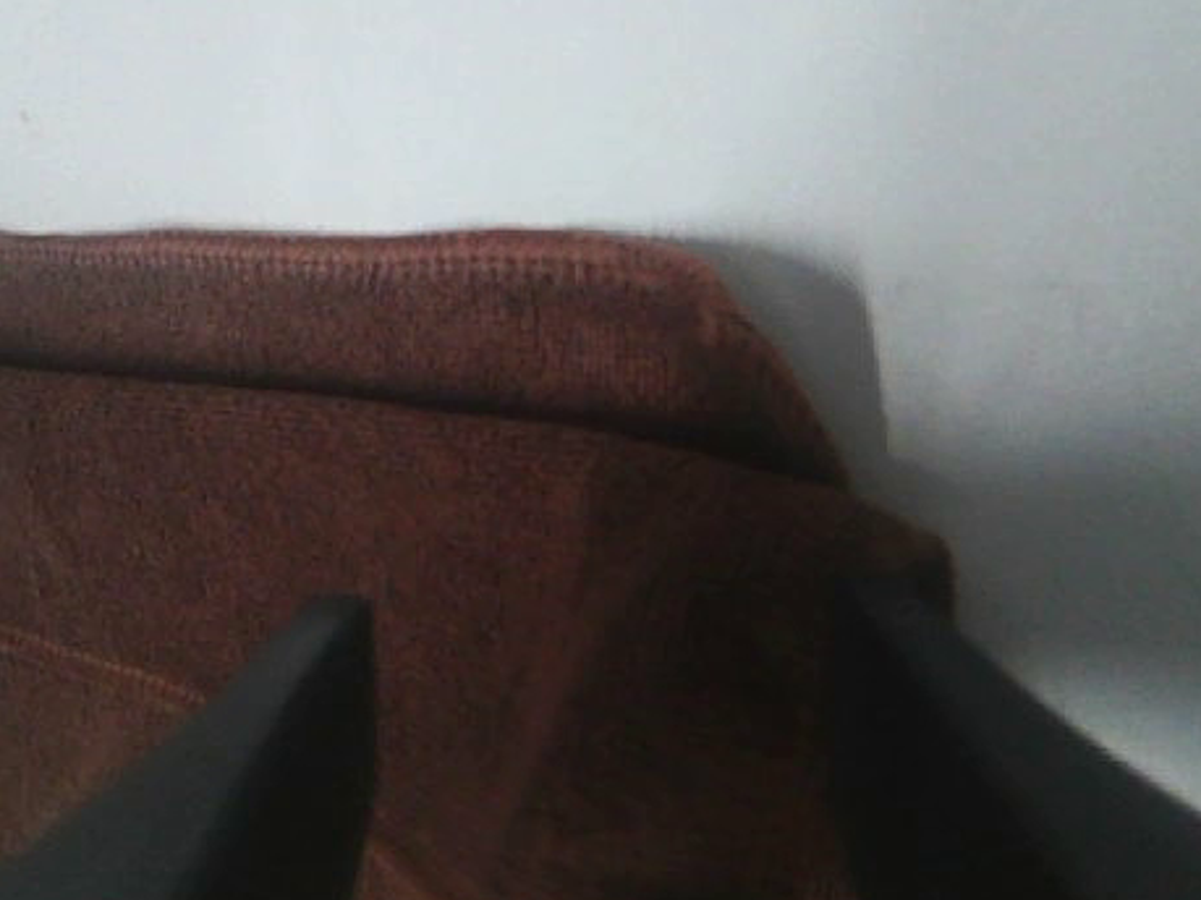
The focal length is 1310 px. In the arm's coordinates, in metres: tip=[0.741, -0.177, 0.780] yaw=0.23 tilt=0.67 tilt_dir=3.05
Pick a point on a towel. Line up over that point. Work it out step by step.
Towel: at (56, 469)
Where the gripper would land: (681, 629)
Offset right in the picture ≈ -0.118 m
Offset up in the picture ≈ -0.003 m
Picture right, in the arm's axes = (cos(yaw), sin(yaw)) = (cos(0.23), sin(0.23)) = (0.974, 0.228)
Picture up, in the arm's axes = (-sin(yaw), cos(yaw)) = (-0.228, 0.974)
Move = offset right × picture right + offset up × picture up = -0.118 × (0.974, 0.228) + (-0.003) × (-0.228, 0.974) = (-0.114, -0.030) m
Goal = tip + move = (0.741, -0.177) + (-0.114, -0.030) = (0.627, -0.207) m
Length of the move = √((-0.114)² + (-0.030)²) = 0.118 m
Lined up before the move (within 0.02 m)? 0.118 ≥ 0.02, so no
